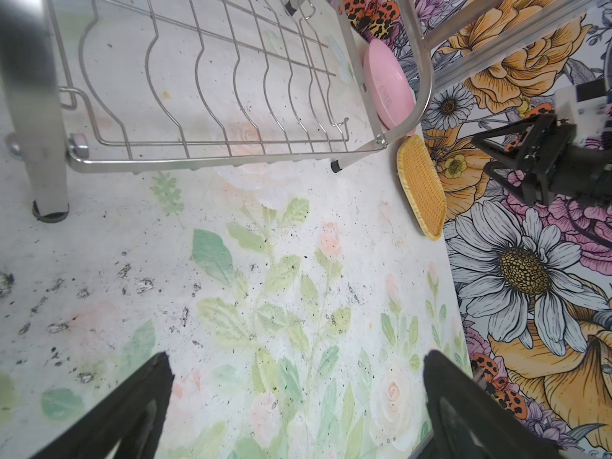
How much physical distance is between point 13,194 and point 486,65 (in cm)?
91.4

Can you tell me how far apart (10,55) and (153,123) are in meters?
0.158

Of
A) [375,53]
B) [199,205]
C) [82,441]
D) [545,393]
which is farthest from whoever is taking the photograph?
[545,393]

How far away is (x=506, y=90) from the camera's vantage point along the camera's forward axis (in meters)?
0.652

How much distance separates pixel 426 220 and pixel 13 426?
58.1 cm

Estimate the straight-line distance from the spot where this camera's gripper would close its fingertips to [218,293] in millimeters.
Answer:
142

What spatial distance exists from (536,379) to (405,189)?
1.664 feet

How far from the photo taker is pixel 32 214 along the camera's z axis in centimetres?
14.7

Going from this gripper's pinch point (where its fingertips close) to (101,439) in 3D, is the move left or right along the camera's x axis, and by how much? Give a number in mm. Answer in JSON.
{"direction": "left", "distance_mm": 46}

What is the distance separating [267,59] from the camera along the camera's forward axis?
1.003 ft

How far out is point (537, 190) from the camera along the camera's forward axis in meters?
0.356

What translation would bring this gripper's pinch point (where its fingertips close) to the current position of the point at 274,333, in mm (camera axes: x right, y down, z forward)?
(-28, 45, 155)

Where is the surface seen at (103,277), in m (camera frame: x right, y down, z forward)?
(-0.132, 0.029, 0.166)

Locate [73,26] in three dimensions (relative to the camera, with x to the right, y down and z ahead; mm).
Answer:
(-168, -137, 177)

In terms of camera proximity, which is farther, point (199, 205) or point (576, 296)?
point (576, 296)

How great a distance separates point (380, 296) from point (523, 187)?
249 millimetres

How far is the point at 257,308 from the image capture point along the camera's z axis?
242 mm

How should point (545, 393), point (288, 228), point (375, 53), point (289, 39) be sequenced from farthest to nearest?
point (545, 393)
point (375, 53)
point (289, 39)
point (288, 228)

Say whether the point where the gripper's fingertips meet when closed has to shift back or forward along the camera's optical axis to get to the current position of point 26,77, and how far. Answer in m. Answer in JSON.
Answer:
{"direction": "back", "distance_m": 0.030}

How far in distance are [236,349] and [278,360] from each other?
4.7 cm

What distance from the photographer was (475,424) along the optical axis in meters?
0.073

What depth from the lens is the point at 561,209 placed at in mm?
574

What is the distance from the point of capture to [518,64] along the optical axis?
63.5 cm

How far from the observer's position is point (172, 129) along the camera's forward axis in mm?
215

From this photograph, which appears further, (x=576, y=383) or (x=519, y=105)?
(x=519, y=105)

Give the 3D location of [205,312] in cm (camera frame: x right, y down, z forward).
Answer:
(-8.2, 6.2, 20.8)

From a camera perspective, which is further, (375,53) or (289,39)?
(375,53)
